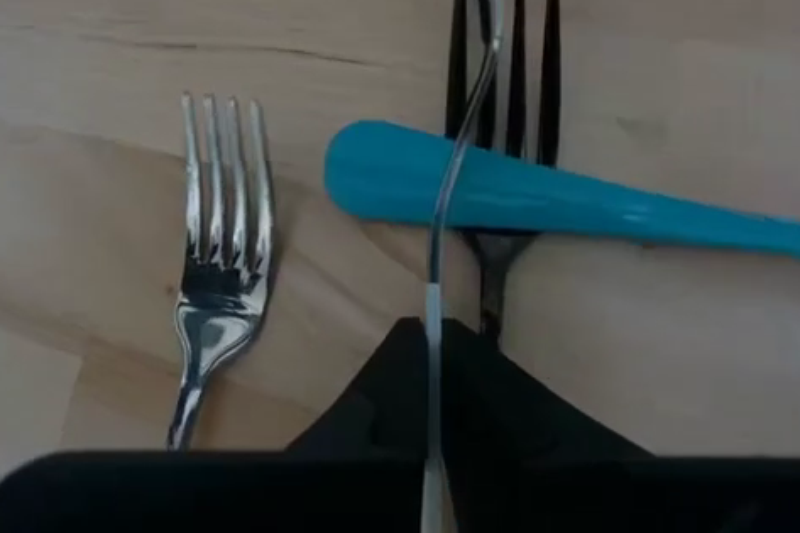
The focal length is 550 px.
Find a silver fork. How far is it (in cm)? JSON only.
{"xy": [222, 302], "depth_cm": 11.6}
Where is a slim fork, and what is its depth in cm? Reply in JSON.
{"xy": [496, 246], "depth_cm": 10.7}
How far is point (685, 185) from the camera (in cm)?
10.3
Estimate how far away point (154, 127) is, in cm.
12.7
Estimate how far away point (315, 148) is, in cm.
11.8
